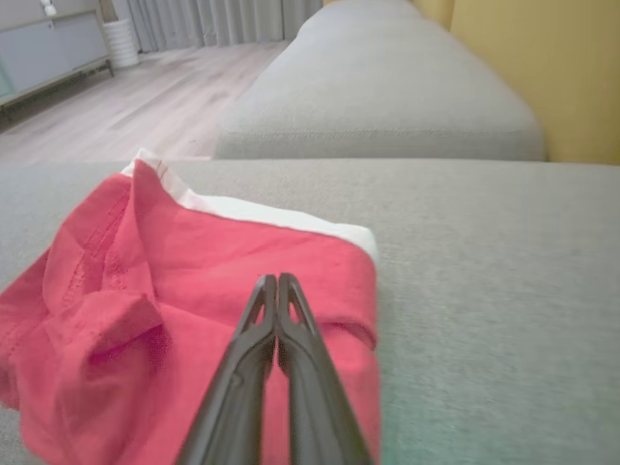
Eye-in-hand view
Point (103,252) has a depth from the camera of 138 mm.
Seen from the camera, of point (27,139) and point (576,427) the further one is point (27,139).
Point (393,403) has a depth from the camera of 149 mm.
